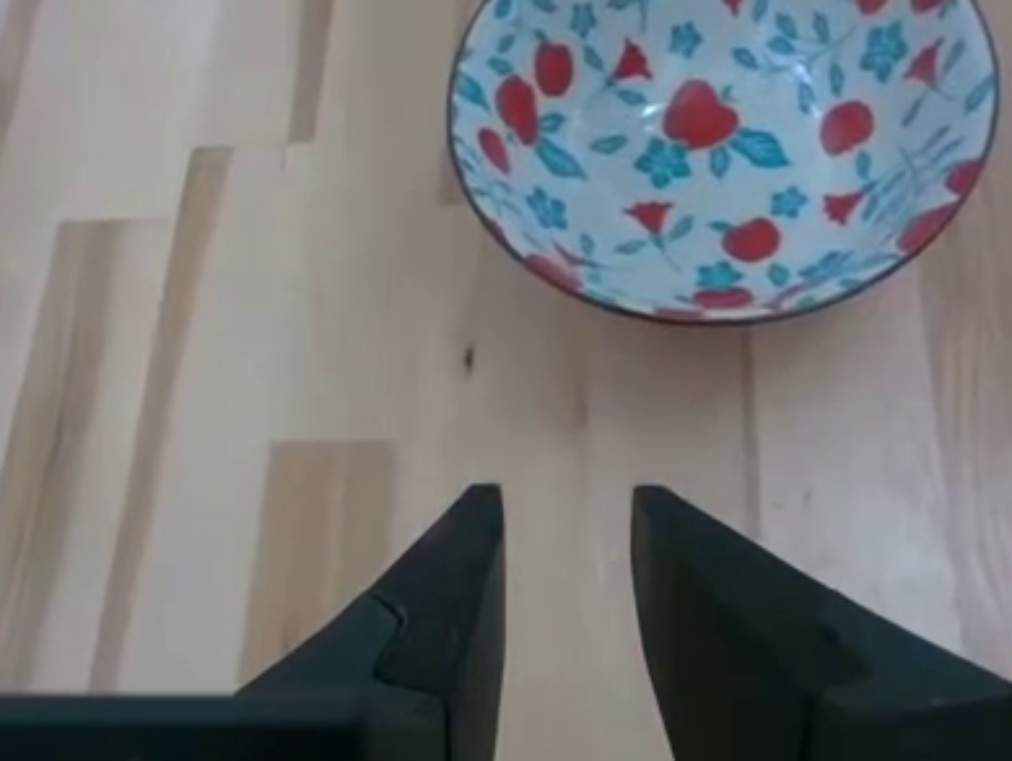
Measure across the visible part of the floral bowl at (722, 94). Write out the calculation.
Actual size ≈ 12.0 cm
Opposite edges: (450, 109), (995, 109)
Apparent size = 995 - 450 = 545 px
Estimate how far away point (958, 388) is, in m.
0.212
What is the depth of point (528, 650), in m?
0.211
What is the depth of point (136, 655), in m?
0.228
